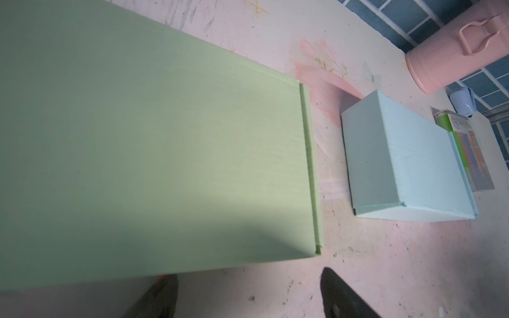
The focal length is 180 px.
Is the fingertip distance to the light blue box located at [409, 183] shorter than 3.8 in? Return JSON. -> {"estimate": false}
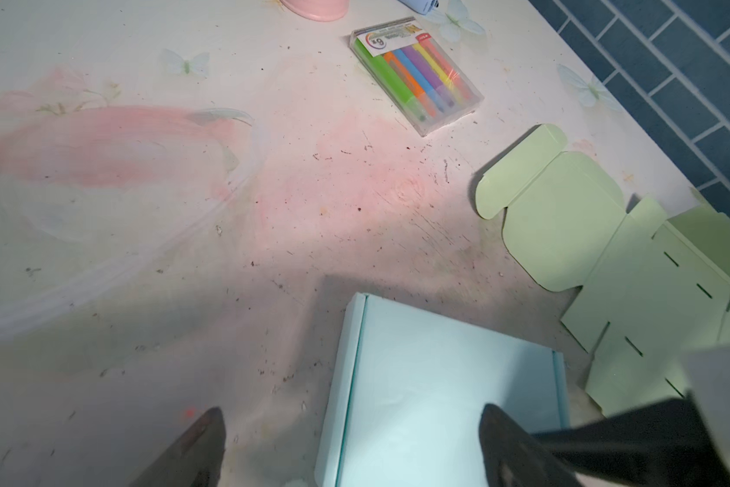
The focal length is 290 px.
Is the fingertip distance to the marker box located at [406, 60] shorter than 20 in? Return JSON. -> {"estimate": true}
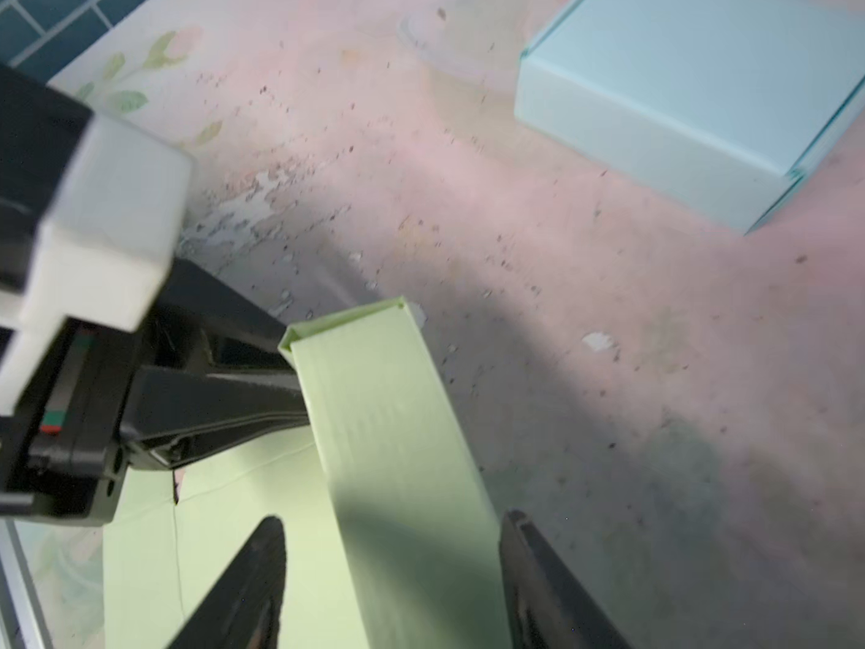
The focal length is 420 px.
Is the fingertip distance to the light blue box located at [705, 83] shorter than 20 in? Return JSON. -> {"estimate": true}
